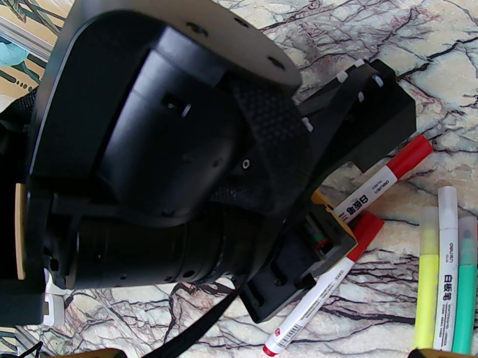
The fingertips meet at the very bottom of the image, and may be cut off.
[request] From the wrist camera view, is the green marker at 467,224 on the gripper's left side?
[reply] Nope.
[request] gripper has to go right for the red pen cap at 370,224?
[reply] Yep.
[request] Does the white cap at 448,196 lie left or right of the jaws?
[reply] Right.
[request] What's the forward offset of the green marker at 467,224 from the fingertips along the tool axis?
[reply] Approximately 111mm.
